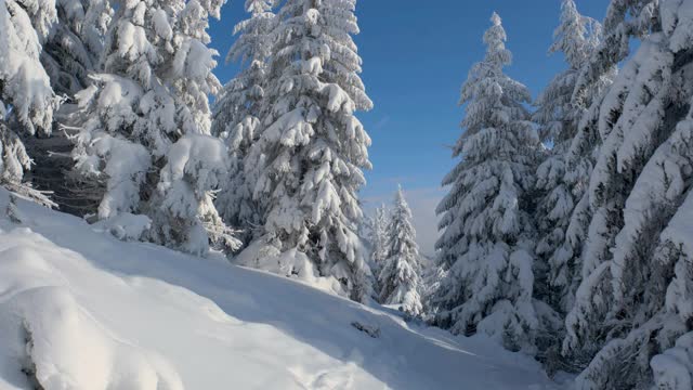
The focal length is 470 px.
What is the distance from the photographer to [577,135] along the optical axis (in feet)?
28.6

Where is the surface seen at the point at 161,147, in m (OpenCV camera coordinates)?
(-5.07, -1.29, 12.88)

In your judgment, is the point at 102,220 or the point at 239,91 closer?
the point at 102,220

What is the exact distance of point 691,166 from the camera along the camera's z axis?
20.9 ft

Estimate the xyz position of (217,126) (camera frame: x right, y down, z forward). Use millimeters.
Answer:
(-6178, -3283, 22391)

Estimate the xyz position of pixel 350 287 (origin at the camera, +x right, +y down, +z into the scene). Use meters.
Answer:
(0.12, 3.05, 15.45)

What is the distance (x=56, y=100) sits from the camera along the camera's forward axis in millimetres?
8695

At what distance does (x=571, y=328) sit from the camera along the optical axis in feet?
25.7

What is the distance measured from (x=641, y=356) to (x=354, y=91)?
12.1 m

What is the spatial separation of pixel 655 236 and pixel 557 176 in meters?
8.52

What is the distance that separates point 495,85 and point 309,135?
6.69m

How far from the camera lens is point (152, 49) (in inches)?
508

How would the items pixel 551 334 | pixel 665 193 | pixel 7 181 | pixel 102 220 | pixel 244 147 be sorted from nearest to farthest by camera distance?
pixel 665 193 → pixel 7 181 → pixel 102 220 → pixel 551 334 → pixel 244 147

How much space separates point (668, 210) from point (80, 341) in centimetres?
728

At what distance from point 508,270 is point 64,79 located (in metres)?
15.7

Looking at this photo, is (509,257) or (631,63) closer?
(631,63)

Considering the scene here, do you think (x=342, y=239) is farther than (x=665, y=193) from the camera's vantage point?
Yes

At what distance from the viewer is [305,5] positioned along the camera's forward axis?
16250mm

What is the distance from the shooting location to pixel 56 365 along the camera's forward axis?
3.68 metres

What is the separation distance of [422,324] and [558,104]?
30.3ft

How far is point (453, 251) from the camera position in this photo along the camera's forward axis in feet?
54.9

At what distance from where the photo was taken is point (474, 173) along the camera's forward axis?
1636 centimetres

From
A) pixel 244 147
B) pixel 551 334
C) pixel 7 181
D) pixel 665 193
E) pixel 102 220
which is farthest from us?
pixel 244 147
